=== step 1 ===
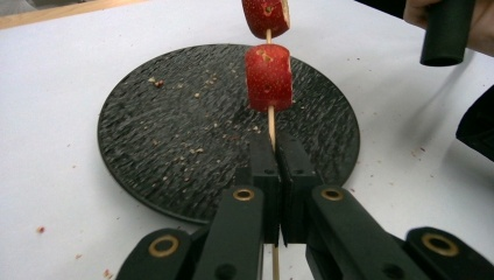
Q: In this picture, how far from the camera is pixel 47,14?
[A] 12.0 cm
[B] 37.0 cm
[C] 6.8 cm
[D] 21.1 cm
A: [B]
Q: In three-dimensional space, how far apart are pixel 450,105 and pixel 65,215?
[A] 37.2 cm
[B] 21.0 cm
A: [A]
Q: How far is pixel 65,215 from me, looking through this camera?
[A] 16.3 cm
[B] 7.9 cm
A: [A]
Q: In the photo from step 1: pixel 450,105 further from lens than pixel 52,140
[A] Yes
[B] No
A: [A]
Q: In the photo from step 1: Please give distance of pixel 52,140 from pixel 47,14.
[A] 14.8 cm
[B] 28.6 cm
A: [B]
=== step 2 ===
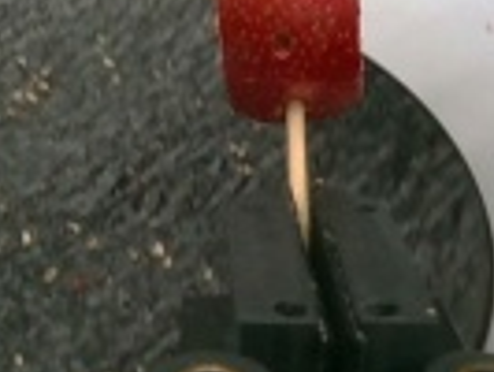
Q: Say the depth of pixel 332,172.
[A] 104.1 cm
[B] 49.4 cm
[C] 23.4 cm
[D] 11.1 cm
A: [C]
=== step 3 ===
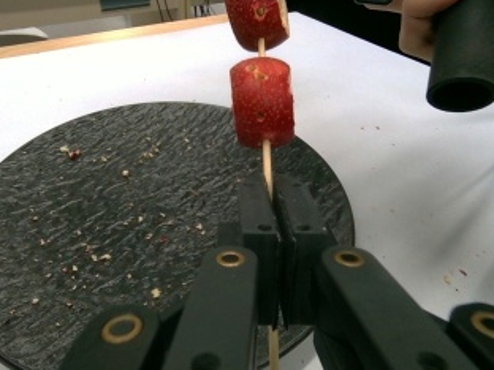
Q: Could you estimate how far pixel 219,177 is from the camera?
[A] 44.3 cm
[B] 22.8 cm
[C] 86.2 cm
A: [B]
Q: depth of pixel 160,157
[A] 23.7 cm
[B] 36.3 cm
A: [A]
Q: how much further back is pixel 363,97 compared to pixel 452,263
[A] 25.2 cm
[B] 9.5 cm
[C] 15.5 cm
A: [C]
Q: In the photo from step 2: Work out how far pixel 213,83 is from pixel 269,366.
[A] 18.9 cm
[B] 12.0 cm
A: [A]
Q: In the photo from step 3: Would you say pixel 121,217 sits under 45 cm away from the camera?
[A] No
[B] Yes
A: [B]
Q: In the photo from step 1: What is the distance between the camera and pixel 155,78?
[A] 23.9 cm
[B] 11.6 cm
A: [A]
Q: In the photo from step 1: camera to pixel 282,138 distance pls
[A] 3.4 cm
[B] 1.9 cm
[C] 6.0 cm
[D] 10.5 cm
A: [D]
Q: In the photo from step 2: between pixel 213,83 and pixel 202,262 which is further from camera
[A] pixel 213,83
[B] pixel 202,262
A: [A]
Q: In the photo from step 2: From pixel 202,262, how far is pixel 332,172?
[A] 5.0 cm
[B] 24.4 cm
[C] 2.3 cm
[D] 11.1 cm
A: [A]
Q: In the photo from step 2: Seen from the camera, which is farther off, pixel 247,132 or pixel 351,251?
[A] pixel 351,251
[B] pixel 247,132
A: [B]
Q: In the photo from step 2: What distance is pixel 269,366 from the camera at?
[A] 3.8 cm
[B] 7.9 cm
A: [B]
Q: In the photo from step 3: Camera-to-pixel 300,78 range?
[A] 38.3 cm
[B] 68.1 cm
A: [A]
